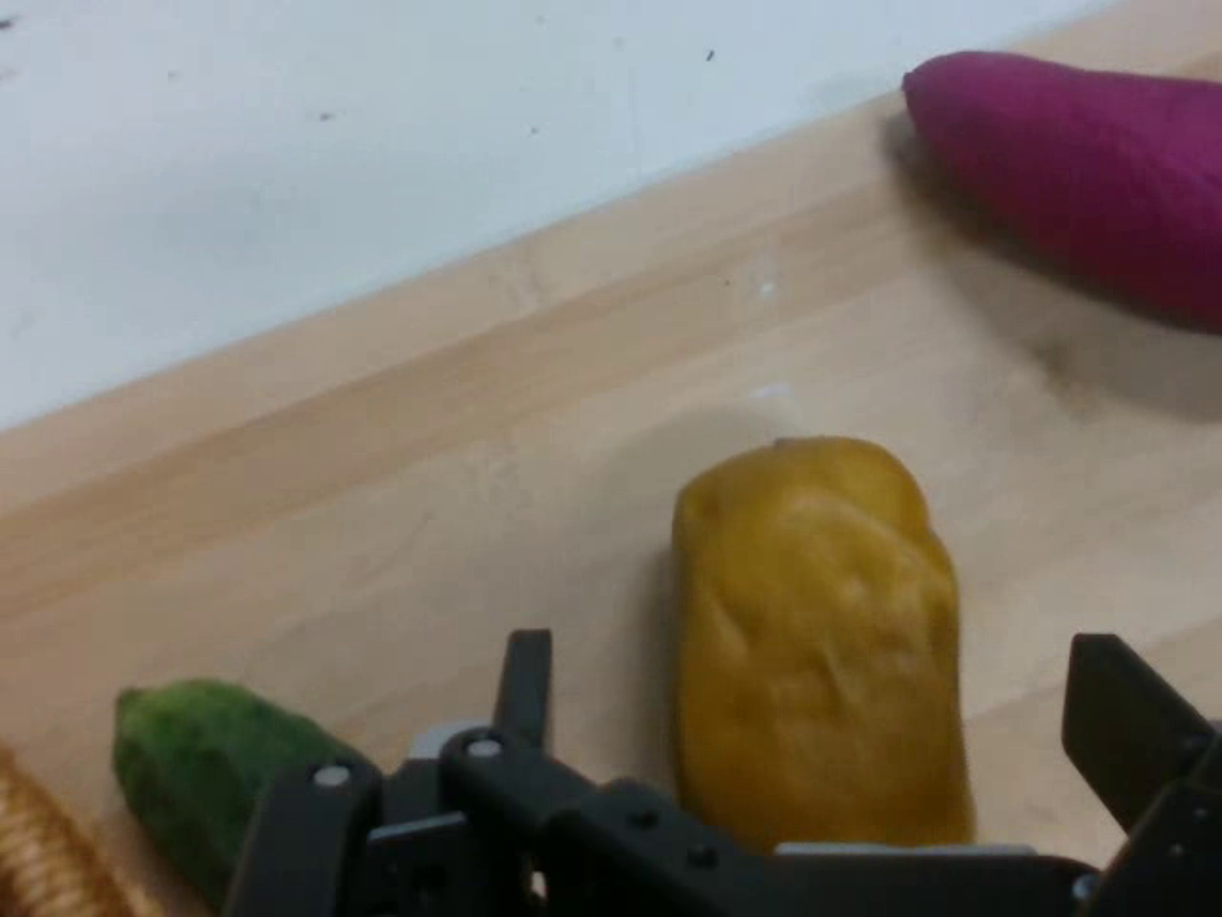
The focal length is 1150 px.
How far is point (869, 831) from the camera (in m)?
0.19
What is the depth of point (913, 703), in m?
0.20
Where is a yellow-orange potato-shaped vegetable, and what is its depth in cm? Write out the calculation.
Location: (821, 721)
Edges: (681, 649), (957, 637)
Apparent size = sqrt((957 - 681)^2 + (649 - 637)^2) = 276 px
Real size ≈ 4.9 cm
Distance = focal length * real size / apparent size = 1150 * 4.9 / 276 = 20.4 cm
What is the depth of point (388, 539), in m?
0.26
